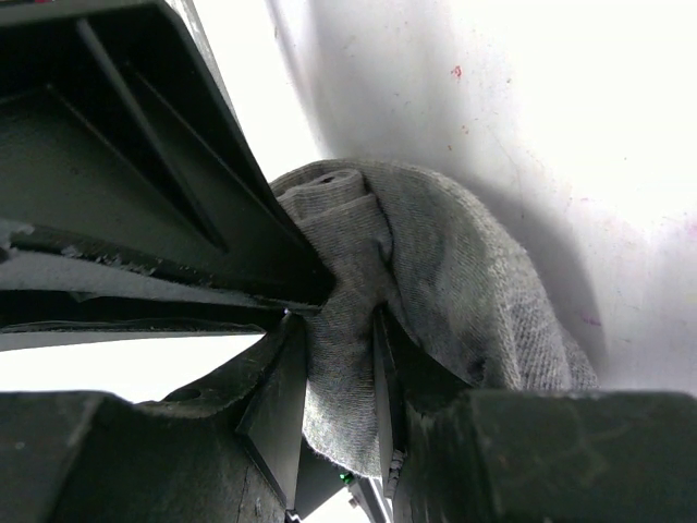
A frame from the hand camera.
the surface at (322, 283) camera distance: 11.6 centimetres.
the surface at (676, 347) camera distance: 7.4 centimetres.
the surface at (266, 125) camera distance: 18.6 centimetres.
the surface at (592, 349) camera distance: 9.1 centimetres.
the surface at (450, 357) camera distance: 11.8 centimetres.
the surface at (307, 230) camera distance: 12.1 centimetres.
